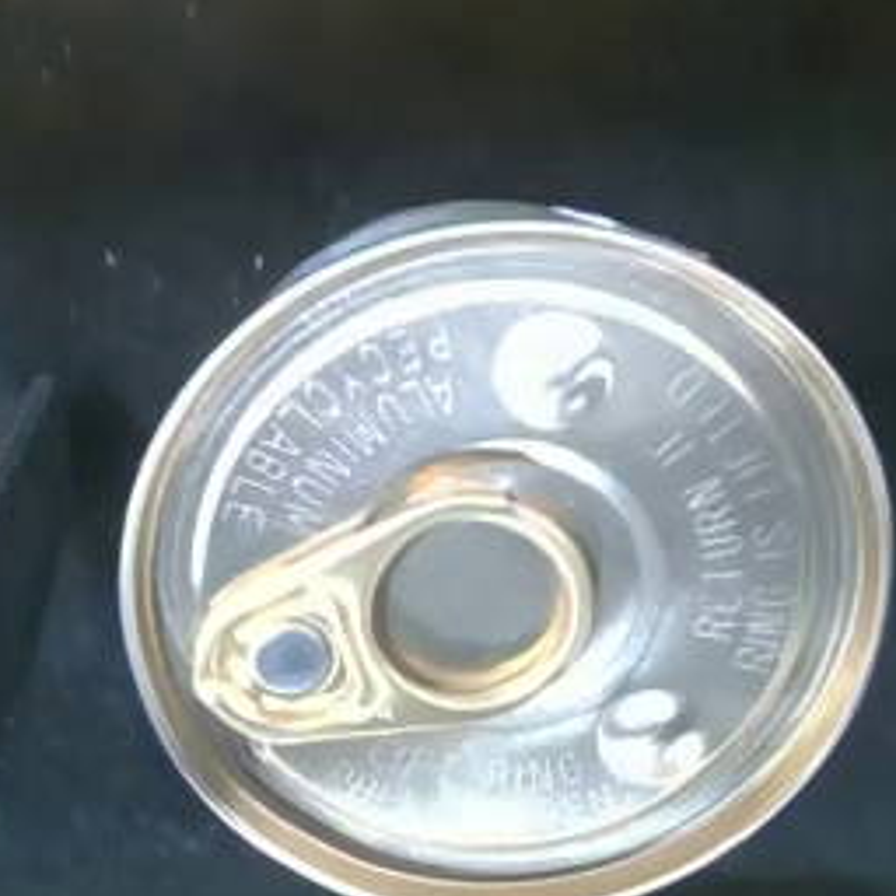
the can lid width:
7cm
